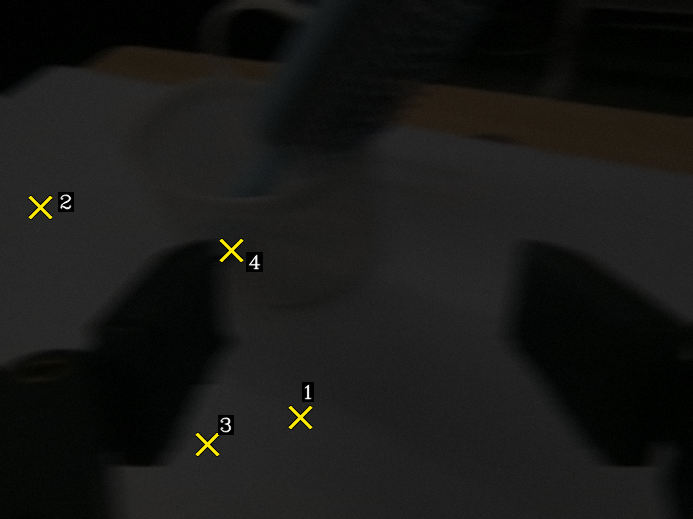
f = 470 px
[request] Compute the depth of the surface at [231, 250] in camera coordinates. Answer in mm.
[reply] The camera is 237 mm from the surface at [231, 250].
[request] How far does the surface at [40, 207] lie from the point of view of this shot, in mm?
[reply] It's roughly 383 mm from the lens.
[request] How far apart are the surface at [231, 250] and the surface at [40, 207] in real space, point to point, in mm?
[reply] 249 mm
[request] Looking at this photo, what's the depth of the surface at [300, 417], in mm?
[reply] Approximately 234 mm.
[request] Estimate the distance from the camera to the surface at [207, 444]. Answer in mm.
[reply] Depth: 231 mm.
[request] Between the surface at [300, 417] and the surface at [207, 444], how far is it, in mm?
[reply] It's about 48 mm.
